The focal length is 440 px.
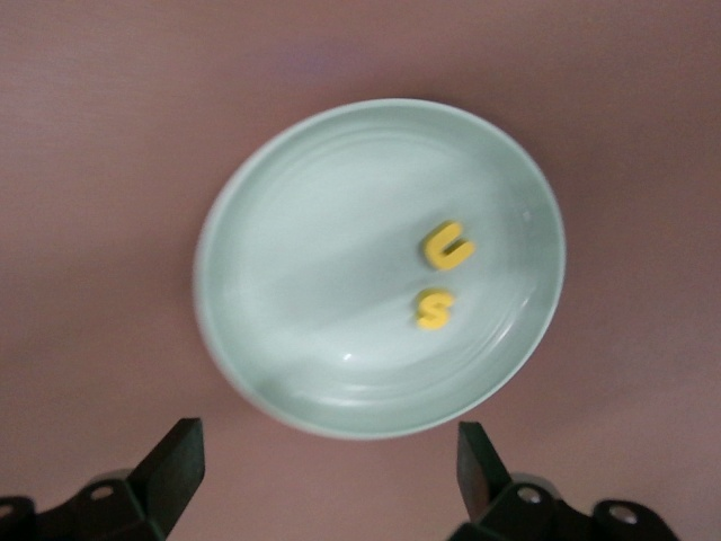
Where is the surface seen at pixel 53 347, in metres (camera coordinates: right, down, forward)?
(-0.180, 0.044, 0.251)

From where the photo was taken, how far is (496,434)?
321 mm

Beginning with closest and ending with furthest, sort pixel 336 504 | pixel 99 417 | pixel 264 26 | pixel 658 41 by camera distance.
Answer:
1. pixel 264 26
2. pixel 658 41
3. pixel 99 417
4. pixel 336 504

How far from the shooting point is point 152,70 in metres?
0.200

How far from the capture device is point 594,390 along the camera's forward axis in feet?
1.035

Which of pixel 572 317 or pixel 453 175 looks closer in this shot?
pixel 453 175

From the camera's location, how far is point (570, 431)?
330 millimetres

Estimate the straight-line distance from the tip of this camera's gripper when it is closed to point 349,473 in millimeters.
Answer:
181

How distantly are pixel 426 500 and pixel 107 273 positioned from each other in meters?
0.282

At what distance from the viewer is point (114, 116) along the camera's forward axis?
205 mm

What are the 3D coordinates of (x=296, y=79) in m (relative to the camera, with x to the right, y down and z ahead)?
(-0.032, -0.093, 0.209)

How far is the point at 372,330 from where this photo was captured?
10.49 inches

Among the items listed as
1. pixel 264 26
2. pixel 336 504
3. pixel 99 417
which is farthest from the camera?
pixel 336 504

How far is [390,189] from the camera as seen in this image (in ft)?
0.761

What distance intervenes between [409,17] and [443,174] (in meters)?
0.076

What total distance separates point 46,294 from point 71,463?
126 millimetres

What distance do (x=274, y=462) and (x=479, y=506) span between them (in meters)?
0.222

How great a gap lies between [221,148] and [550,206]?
170 millimetres

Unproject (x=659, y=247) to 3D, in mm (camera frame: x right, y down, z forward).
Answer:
(186, -16, 272)

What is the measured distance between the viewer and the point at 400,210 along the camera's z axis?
23.7 centimetres

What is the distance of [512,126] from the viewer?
0.231m

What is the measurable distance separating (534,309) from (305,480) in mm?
204

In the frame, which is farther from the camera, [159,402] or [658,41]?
[159,402]

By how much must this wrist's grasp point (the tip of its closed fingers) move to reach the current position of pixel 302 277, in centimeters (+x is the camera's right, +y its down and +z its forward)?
(-2.3, -5.7, 8.3)

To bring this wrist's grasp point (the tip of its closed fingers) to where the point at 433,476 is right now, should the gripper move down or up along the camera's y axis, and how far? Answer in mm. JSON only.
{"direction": "down", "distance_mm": 96}

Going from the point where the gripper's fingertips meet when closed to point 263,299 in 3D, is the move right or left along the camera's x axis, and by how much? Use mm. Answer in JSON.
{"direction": "left", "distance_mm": 46}
